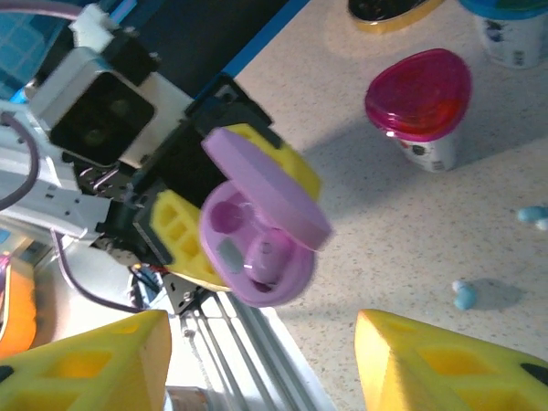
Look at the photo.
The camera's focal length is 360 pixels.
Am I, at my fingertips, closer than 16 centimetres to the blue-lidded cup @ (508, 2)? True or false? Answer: False.
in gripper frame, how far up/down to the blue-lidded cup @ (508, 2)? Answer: Up by 8.8 centimetres.
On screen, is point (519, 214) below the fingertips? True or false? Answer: False.
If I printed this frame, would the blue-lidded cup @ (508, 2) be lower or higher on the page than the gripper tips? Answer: Higher.
